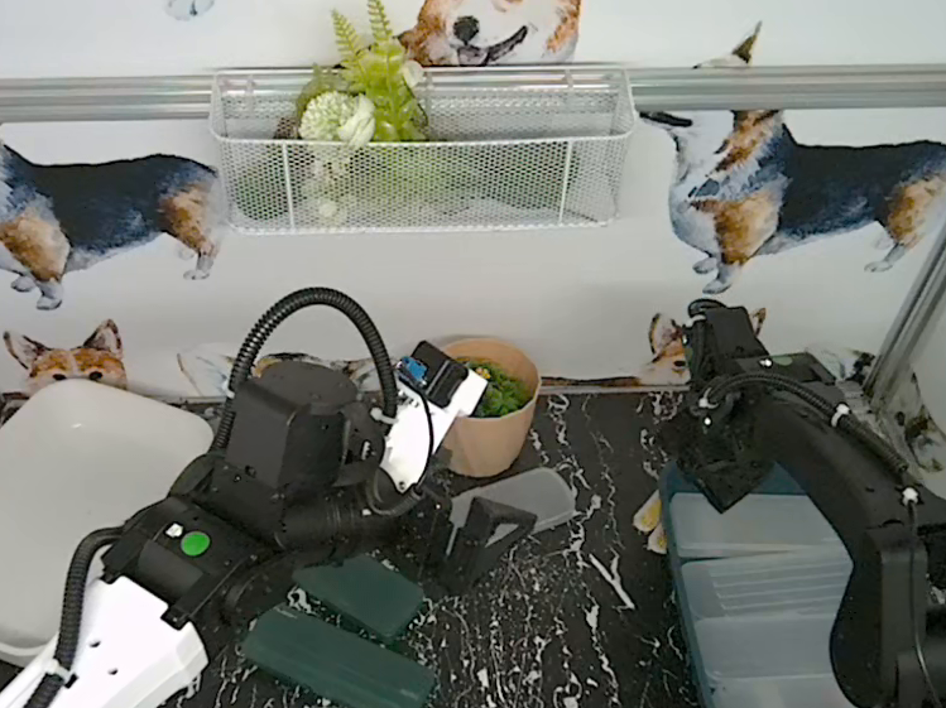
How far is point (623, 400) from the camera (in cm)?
125.3
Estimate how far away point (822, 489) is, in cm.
67.3
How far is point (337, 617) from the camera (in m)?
1.026
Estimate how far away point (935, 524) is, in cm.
61.0
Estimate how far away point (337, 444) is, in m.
0.549
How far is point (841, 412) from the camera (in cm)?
69.3
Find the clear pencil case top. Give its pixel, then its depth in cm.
(543, 495), 113.6 cm
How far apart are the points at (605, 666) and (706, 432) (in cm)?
28.2
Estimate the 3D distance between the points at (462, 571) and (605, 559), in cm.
50.6
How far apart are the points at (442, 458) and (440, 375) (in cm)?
13.9
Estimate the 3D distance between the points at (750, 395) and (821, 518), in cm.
11.9
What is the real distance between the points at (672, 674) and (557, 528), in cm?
21.6
